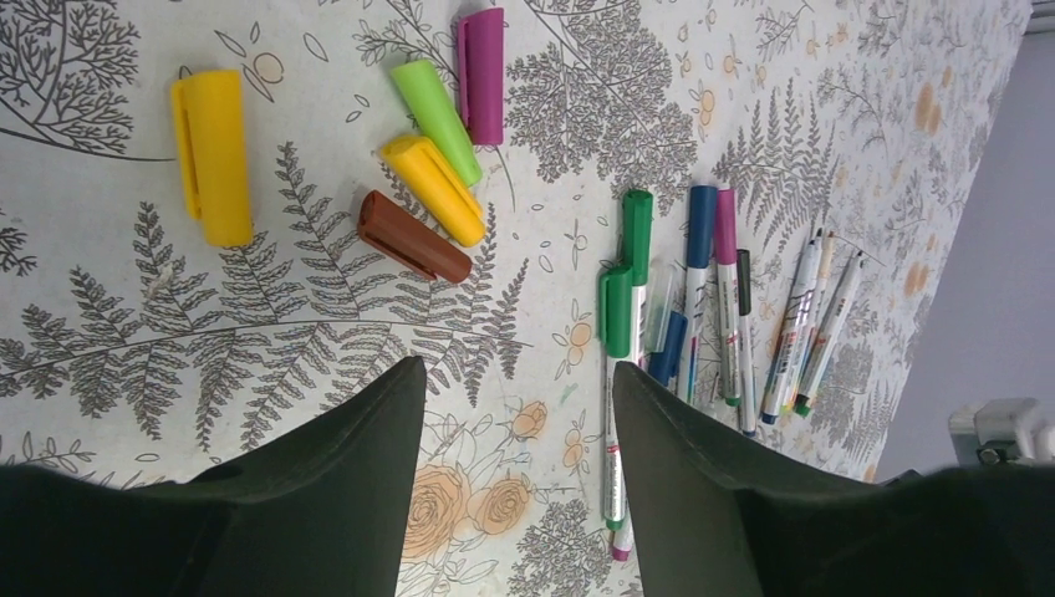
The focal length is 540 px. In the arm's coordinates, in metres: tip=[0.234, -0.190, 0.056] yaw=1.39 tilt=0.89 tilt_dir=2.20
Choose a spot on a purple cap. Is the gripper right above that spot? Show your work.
Purple cap: at (482, 27)
Going straight down, the gripper lands at: (428, 327)
Gap right in the picture ≈ 0.017 m
Gap up in the picture ≈ 0.096 m
Picture right, in the arm's axes = (cos(yaw), sin(yaw)) = (cos(1.39), sin(1.39)) = (0.180, 0.984)
Picture up, in the arm's axes = (-sin(yaw), cos(yaw)) = (-0.984, 0.180)
Move = gap right × picture right + gap up × picture up = 0.017 × (0.180, 0.984) + 0.096 × (-0.984, 0.180) = (-0.091, 0.034) m
Goal = tip + move = (0.234, -0.190) + (-0.091, 0.034) = (0.143, -0.156) m
Distance to move = √((-0.091)² + 0.034²) = 0.097 m
Lined up (within 0.02 m)? 0.097 ≥ 0.02, so no
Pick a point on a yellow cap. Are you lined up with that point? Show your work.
Yellow cap: at (207, 93)
Going straight down, the gripper lands at: (428, 327)
Gap right in the picture ≈ -0.061 m
Gap up in the picture ≈ 0.072 m
Picture right, in the arm's axes = (cos(yaw), sin(yaw)) = (cos(1.39), sin(1.39)) = (0.180, 0.984)
Picture up, in the arm's axes = (-sin(yaw), cos(yaw)) = (-0.984, 0.180)
Move = gap right × picture right + gap up × picture up = -0.061 × (0.180, 0.984) + 0.072 × (-0.984, 0.180) = (-0.082, -0.047) m
Goal = tip + move = (0.234, -0.190) + (-0.082, -0.047) = (0.152, -0.237) m
Distance to move = √((-0.082)² + (-0.047)²) = 0.095 m
Lined up (within 0.02 m)? 0.095 ≥ 0.02, so no
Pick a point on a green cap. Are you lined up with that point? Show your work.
Green cap: at (416, 77)
Going straight down, the gripper lands at: (428, 327)
Gap right in the picture ≈ -0.007 m
Gap up in the picture ≈ 0.080 m
Picture right, in the arm's axes = (cos(yaw), sin(yaw)) = (cos(1.39), sin(1.39)) = (0.180, 0.984)
Picture up, in the arm's axes = (-sin(yaw), cos(yaw)) = (-0.984, 0.180)
Move = gap right × picture right + gap up × picture up = -0.007 × (0.180, 0.984) + 0.080 × (-0.984, 0.180) = (-0.080, 0.008) m
Goal = tip + move = (0.234, -0.190) + (-0.080, 0.008) = (0.154, -0.182) m
Distance to move = √((-0.080)² + 0.008²) = 0.080 m
Lined up (within 0.02 m)? 0.080 ≥ 0.02, so no
